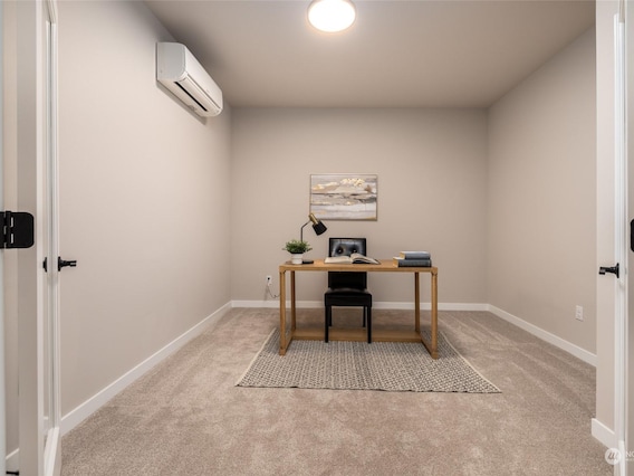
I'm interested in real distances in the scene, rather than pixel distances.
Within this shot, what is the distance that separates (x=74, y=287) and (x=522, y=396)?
274 centimetres

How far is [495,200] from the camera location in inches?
152

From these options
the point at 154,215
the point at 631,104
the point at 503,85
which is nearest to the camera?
the point at 631,104

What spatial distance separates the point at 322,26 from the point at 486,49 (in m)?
1.64

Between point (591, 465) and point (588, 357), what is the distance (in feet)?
4.66

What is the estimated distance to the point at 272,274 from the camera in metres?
4.24

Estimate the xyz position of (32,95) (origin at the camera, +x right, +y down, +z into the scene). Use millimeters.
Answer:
(-764, -384, 851)

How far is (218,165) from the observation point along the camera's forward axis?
3.77 meters

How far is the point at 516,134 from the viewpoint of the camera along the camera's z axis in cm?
340

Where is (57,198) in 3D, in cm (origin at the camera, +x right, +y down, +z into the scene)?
(-104, -16, 127)

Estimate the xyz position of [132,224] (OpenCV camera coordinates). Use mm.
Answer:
(-1284, -97, 2170)

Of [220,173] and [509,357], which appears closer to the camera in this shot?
[509,357]

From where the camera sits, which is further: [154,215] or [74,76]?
[154,215]

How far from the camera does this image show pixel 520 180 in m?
3.33

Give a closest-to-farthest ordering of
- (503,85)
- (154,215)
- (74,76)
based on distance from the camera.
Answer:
(74,76) → (154,215) → (503,85)

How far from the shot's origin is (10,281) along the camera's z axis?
127cm

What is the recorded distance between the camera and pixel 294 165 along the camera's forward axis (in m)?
4.21

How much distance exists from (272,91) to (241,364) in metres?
3.07

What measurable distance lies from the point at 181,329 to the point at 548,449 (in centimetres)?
277

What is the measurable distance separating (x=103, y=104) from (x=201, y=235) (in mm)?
1631

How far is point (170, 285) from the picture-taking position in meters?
2.67

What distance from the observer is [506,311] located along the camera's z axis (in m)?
3.61

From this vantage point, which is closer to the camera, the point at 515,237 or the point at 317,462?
the point at 317,462
